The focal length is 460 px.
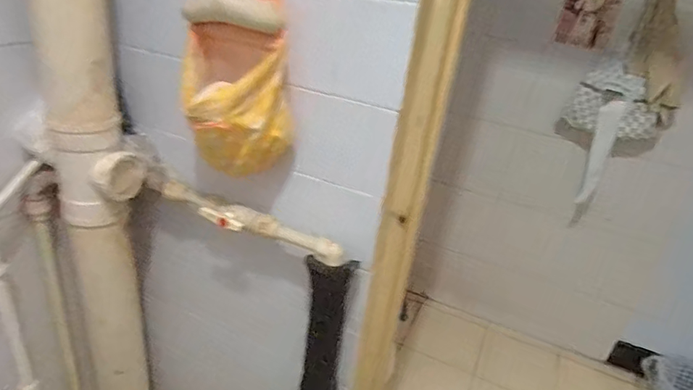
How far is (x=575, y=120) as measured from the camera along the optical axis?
1.568m

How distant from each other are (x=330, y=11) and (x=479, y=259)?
1.511 metres

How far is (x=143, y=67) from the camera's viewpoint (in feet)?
2.821

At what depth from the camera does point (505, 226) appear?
1889 mm

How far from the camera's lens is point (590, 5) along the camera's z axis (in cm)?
150.2

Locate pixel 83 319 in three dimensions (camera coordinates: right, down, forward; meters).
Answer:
(-0.623, 0.295, 1.081)

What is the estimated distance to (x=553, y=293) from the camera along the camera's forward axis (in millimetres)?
1935

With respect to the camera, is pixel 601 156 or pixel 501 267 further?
pixel 501 267

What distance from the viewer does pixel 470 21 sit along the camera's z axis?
1.724 m

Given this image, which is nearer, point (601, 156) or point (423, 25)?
point (423, 25)

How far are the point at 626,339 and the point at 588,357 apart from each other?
0.170 meters

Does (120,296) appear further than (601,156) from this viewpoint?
No

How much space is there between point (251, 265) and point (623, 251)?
60.20 inches

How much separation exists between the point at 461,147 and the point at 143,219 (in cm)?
133.8

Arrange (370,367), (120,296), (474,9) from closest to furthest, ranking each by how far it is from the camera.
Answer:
(370,367), (120,296), (474,9)

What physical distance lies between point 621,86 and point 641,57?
0.325ft

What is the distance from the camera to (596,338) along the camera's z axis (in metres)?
1.935

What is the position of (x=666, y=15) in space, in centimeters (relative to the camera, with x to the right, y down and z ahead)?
(95.6, -53.6, 136.3)

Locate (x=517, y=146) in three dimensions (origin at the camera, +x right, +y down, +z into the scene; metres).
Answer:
(0.670, -0.189, 1.790)

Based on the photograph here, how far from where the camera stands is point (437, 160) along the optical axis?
6.559ft

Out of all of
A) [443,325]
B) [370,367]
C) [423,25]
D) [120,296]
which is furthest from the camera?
[443,325]

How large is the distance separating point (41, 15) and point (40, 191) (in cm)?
31.5

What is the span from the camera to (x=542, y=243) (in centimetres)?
186.8
